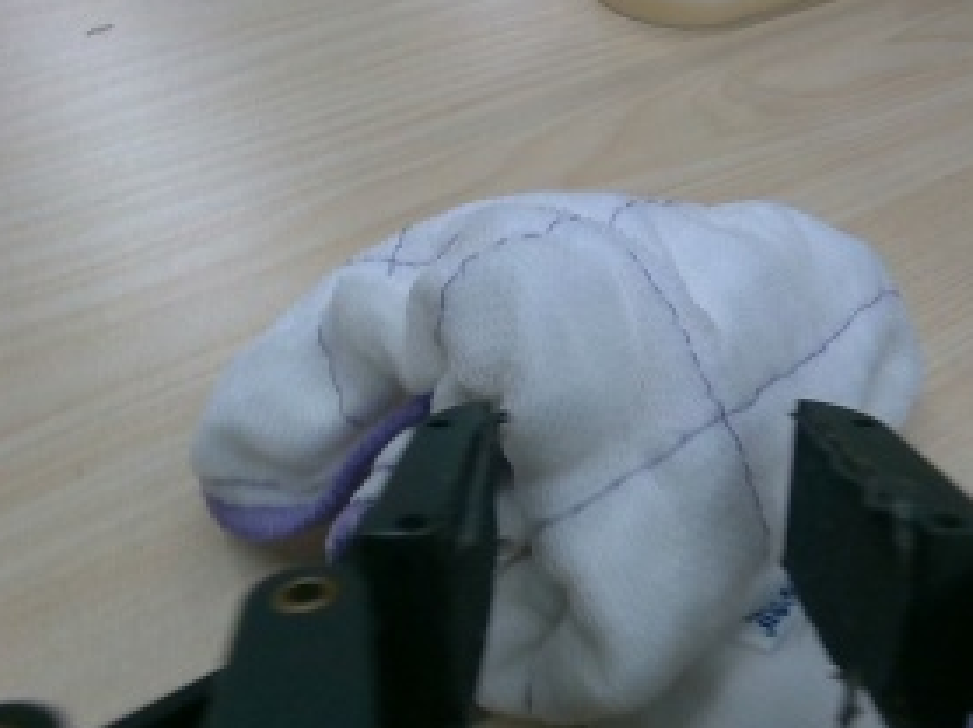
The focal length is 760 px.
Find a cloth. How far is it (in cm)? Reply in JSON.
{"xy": [642, 320], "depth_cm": 11.3}
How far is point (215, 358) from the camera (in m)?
0.17
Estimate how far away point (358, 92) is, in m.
0.24
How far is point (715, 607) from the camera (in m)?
0.11
